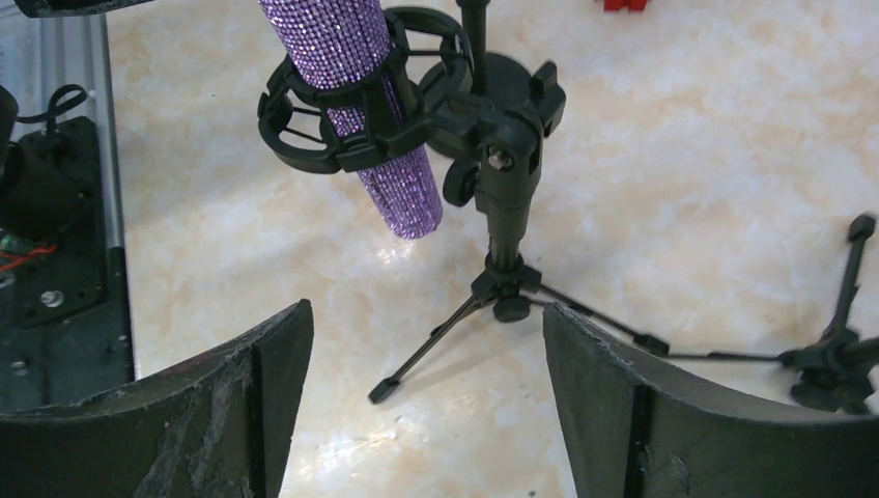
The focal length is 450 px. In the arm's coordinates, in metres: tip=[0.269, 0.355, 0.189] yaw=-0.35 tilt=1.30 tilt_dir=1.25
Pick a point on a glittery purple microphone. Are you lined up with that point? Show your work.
Glittery purple microphone: at (334, 35)
Going straight down, the gripper lands at: (452, 389)
Error right in the image ≈ -0.031 m
Error up in the image ≈ 0.091 m
Image right, in the arm's axes = (cos(yaw), sin(yaw)) = (cos(-0.35), sin(-0.35)) = (0.939, -0.343)
Image up, in the arm's axes = (-sin(yaw), cos(yaw)) = (0.343, 0.939)
Move = error right × image right + error up × image up = -0.031 × (0.939, -0.343) + 0.091 × (0.343, 0.939) = (0.002, 0.096) m
Goal = tip + move = (0.269, 0.355) + (0.002, 0.096) = (0.271, 0.451) m
Length of the move = √(0.002² + 0.096²) = 0.096 m
Lined up (within 0.02 m)? 0.096 ≥ 0.02, so no
